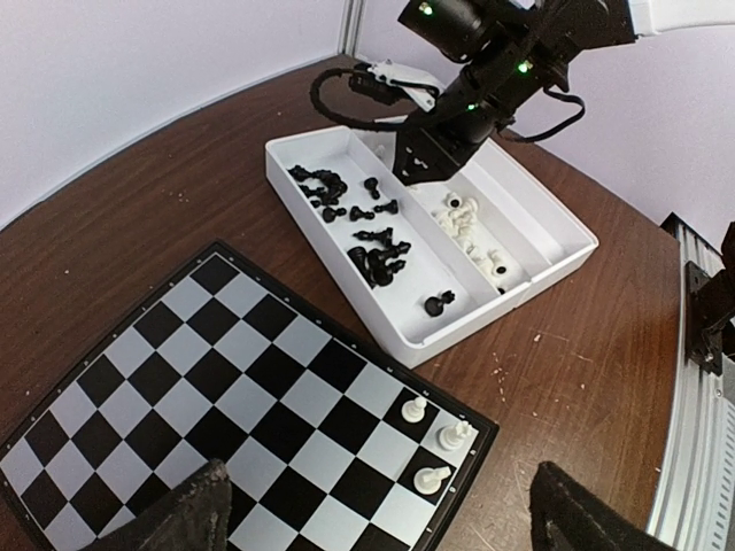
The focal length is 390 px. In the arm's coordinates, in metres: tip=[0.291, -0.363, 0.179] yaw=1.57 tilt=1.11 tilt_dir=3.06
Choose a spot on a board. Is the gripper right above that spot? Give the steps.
Board: pixel (227, 370)
Spot straight below the gripper: (341, 521)
Offset right in the picture: about -0.085 m
Offset up in the picture: about 0.095 m
Picture right, in the arm's axes = (cos(yaw), sin(yaw)) = (cos(1.57), sin(1.57)) = (0.001, 1.000)
Picture up, in the arm's axes = (-sin(yaw), cos(yaw)) = (-1.000, 0.001)
Move = offset right * picture right + offset up * picture up = -0.085 * (0.001, 1.000) + 0.095 * (-1.000, 0.001) = (-0.095, -0.085) m
New position = tip + move = (0.291, -0.363) + (-0.095, -0.085) = (0.196, -0.448) m
Length of the move = sqrt((-0.095)^2 + (-0.085)^2) = 0.127 m
Lined up (within 0.02 m)? 0.127 >= 0.02, so no
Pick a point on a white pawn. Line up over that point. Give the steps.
White pawn: pixel (427, 481)
Spot straight below the gripper: (341, 521)
Offset right in the picture: about 0.051 m
Offset up in the picture: about 0.025 m
Picture right, in the arm's axes = (cos(yaw), sin(yaw)) = (cos(1.57), sin(1.57)) = (0.001, 1.000)
Picture up, in the arm's axes = (-sin(yaw), cos(yaw)) = (-1.000, 0.001)
Move = offset right * picture right + offset up * picture up = 0.051 * (0.001, 1.000) + 0.025 * (-1.000, 0.001) = (-0.025, 0.051) m
New position = tip + move = (0.291, -0.363) + (-0.025, 0.051) = (0.266, -0.312) m
Length of the move = sqrt((-0.025)^2 + 0.051^2) = 0.057 m
Lined up before moving (within 0.02 m)? 0.057 >= 0.02, so no
